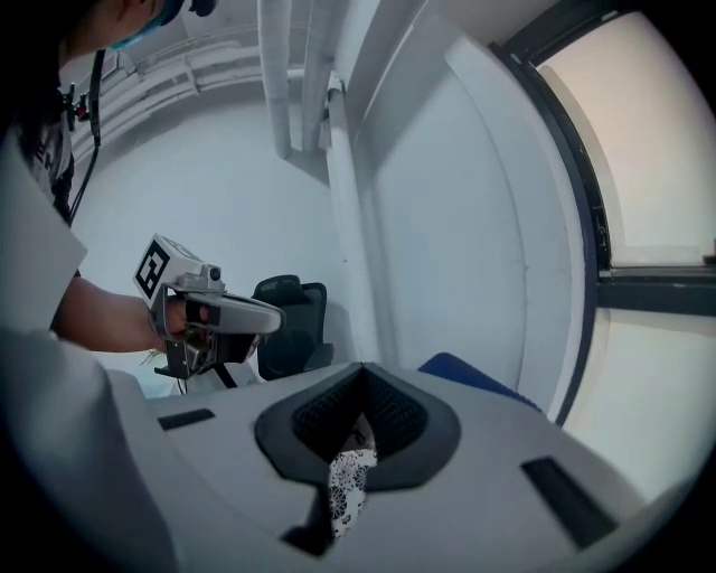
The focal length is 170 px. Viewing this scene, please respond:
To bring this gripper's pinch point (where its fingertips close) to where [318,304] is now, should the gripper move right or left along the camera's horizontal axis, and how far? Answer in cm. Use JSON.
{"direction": "left", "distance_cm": 24.4}

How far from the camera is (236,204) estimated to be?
99.0cm

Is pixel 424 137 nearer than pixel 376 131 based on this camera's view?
Yes

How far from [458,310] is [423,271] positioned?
7.92 inches

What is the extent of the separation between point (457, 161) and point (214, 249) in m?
1.418

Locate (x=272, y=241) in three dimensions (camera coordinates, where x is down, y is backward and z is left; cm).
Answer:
(-29.0, -108.4, 61.5)

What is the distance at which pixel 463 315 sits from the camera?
0.450 metres

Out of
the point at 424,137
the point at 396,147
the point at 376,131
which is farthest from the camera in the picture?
the point at 376,131

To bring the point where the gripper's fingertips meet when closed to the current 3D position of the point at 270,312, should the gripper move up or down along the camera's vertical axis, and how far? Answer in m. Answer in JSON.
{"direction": "up", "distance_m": 0.022}

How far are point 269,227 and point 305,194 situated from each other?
0.366m

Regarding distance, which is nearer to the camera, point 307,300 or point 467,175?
point 467,175

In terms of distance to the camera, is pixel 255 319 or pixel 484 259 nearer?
pixel 255 319

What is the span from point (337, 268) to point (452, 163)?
97.9cm

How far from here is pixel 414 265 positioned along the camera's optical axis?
66.2 cm

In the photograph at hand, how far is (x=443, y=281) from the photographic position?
516 millimetres

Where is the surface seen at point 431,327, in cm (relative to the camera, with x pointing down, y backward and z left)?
(17.2, -61.2, -27.2)

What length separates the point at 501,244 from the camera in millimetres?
305

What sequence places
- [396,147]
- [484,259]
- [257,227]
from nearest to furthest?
1. [484,259]
2. [396,147]
3. [257,227]

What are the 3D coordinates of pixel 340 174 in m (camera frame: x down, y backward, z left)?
(-0.483, -0.673, 0.088)

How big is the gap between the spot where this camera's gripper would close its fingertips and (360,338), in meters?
0.663

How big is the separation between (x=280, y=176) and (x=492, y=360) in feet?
5.098

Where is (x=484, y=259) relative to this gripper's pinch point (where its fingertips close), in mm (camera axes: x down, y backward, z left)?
(-111, -250, -311)

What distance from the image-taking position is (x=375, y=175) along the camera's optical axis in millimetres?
839

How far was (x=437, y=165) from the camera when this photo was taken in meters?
0.425

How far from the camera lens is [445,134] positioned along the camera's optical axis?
357 mm

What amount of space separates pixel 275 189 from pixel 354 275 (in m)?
0.947

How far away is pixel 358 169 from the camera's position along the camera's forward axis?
35.46 inches
